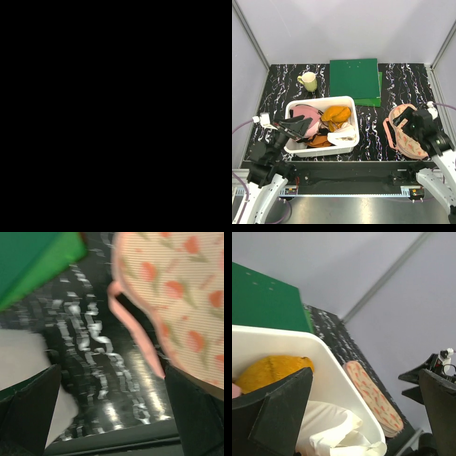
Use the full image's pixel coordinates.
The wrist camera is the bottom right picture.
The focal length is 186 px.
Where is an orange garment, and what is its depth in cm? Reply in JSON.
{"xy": [270, 369], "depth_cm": 29.0}
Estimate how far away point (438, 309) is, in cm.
86.3
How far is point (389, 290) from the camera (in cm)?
99.2
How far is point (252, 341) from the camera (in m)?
0.298
